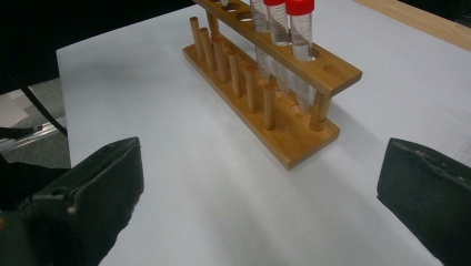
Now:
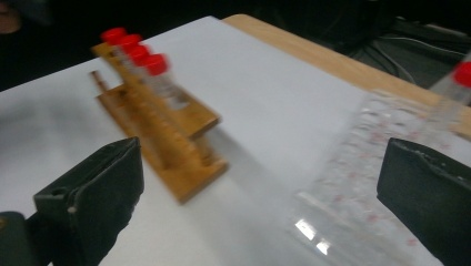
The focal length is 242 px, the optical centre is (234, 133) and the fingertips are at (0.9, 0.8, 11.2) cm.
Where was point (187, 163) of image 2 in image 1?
[294, 125]
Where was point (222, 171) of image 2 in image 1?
[333, 138]
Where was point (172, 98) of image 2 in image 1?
[306, 46]
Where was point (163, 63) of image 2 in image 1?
[311, 1]
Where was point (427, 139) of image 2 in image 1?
out of view
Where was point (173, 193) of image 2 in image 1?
[284, 155]
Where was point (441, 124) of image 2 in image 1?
out of view
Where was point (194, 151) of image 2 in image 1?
[299, 113]
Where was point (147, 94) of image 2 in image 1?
[263, 42]
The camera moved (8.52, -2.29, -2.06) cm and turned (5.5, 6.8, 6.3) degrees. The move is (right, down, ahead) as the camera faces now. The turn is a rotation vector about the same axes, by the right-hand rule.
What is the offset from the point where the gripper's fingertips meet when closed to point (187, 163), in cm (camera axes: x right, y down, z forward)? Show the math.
Match in image 1: (294, 125)
Lens distortion: small
Without the rotation = (294, 125) rotated by (-5.5, -6.8, -6.3) degrees = (264, 143)
Parallax in x = 264 - 187 = 77 px
Pixels from centre = 264 - 234 = 30 px
Depth = (focal length * move right - pixels from centre * move ahead) / parallax = (242 * 8.52 - 30 * (-2.06)) / 77 = (2061.84 - (-61.8)) / 77 = 2123.64 / 77 = 27.6 cm
Right of the camera = (x - centre x) * depth / focal length = (187 - 234) * 27.6 / 242 = -5.4 cm
Down from the camera = (y - centre y) * depth / focal length = (163 - 133) * 27.6 / 242 = 3.4 cm
From the fingertips = (right, down, depth) - fingertips = (-5.4, 3.4, 27.6) - (0.9, 0.8, 11.2) = (-6.3, 2.6, 16.4) cm
Would closing now pinch that exact spot? no
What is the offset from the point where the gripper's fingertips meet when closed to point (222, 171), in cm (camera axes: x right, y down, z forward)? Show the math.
Match in image 1: (333, 138)
Lens distortion: small
Without the rotation = (333, 138) rotated by (-5.5, -6.8, -6.3) degrees = (302, 152)
Parallax in x = 302 - 222 = 80 px
Pixels from centre = 302 - 234 = 68 px
Depth = (focal length * move right - pixels from centre * move ahead) / parallax = (242 * 8.52 - 68 * (-2.06)) / 80 = (2061.84 - (-140.08)) / 80 = 2201.92 / 80 = 27.5 cm
Right of the camera = (x - centre x) * depth / focal length = (222 - 234) * 27.5 / 242 = -1.4 cm
Down from the camera = (y - centre y) * depth / focal length = (171 - 133) * 27.5 / 242 = 4.3 cm
From the fingertips = (right, down, depth) - fingertips = (-1.4, 4.3, 27.5) - (0.9, 0.8, 11.2) = (-2.3, 3.5, 16.3) cm
Would closing now pinch that exact spot? no
